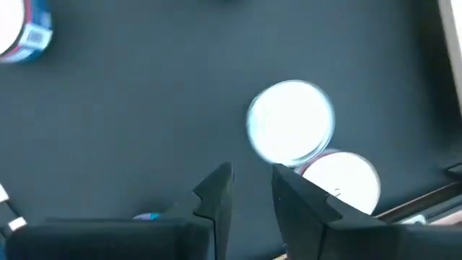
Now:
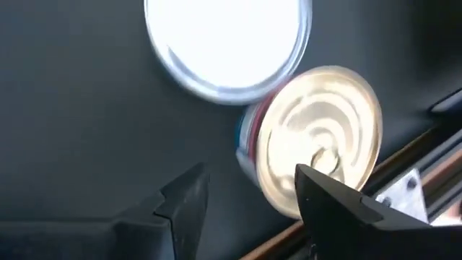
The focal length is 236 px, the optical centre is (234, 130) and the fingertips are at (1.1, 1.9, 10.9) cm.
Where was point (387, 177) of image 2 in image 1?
[398, 217]
